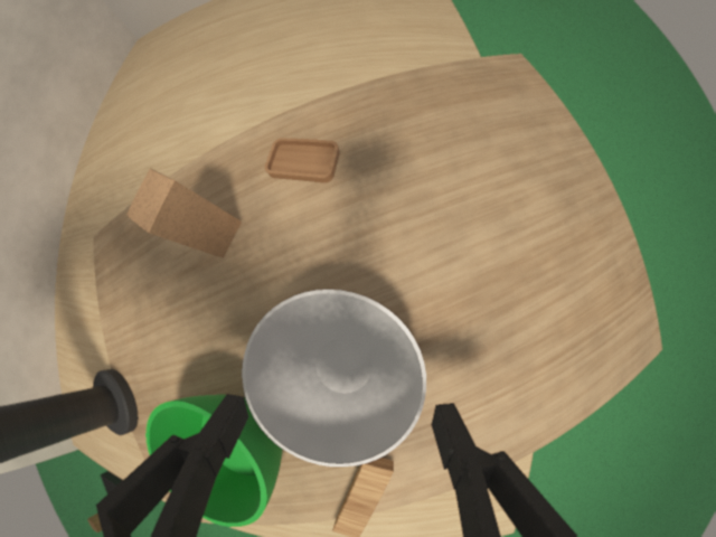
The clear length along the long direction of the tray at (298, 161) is 0.062 metres.
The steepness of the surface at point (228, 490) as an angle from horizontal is 78°.
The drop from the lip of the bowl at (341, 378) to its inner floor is 0.061 metres.
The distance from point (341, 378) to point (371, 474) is 0.091 metres.
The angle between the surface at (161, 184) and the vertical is 90°.
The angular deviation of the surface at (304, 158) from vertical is 90°.
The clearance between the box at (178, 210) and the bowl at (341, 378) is 0.092 metres.
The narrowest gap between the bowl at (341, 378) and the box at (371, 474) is 0.033 metres.
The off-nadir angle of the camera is 10°.
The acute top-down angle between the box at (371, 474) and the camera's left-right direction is 72°.
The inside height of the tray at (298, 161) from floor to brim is 0.008 metres.
